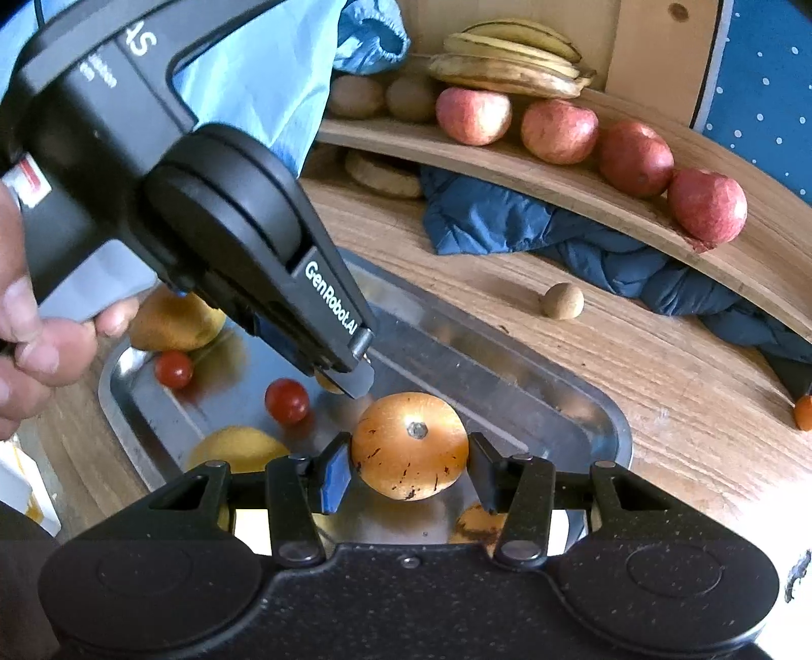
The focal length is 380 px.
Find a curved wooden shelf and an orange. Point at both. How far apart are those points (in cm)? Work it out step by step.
Curved wooden shelf: pixel (557, 173), depth: about 27.2 cm
Orange: pixel (410, 447), depth: about 12.8 cm
Offset in the image plane: about 21.7 cm
Depth offset = 27.2 - 12.8 = 14.4 cm
Distance = sqrt(offset in the image plane^2 + depth offset^2) = sqrt(21.7^2 + 14.4^2) = 26.0 cm
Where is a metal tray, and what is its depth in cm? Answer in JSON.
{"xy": [583, 406], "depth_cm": 20.3}
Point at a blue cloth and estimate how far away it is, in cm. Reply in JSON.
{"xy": [557, 244], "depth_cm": 29.2}
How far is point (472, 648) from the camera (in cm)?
3.7
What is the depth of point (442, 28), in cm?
29.1
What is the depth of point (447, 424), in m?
0.135
